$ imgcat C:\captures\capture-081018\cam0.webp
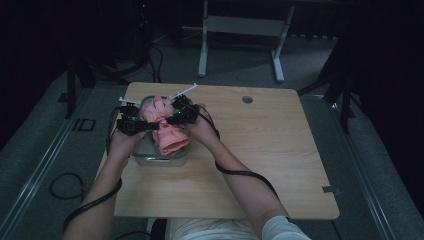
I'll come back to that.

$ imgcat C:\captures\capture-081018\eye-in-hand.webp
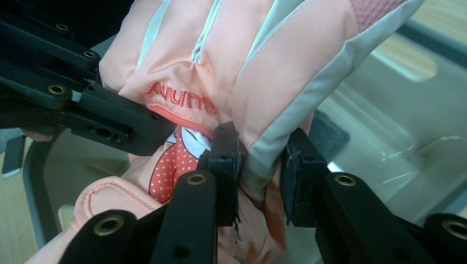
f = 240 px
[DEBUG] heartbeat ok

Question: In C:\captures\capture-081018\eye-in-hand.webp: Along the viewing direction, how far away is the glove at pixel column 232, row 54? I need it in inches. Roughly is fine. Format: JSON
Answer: {"estimate_in": 3}

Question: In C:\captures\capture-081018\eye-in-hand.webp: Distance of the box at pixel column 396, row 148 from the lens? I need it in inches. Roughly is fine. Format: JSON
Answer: {"estimate_in": 8}

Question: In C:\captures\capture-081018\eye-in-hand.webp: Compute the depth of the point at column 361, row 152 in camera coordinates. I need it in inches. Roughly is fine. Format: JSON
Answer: {"estimate_in": 8}

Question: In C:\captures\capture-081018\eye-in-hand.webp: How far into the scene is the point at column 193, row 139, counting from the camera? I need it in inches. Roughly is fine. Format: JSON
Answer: {"estimate_in": 4}

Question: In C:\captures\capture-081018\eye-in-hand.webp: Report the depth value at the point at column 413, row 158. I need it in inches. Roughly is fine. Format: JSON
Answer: {"estimate_in": 8}

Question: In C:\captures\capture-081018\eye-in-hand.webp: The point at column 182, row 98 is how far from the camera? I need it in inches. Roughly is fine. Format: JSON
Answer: {"estimate_in": 4}

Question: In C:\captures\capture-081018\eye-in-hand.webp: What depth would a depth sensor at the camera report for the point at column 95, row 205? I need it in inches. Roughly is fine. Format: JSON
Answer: {"estimate_in": 3}

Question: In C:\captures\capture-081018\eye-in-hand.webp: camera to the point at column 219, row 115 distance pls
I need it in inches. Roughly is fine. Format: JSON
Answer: {"estimate_in": 4}

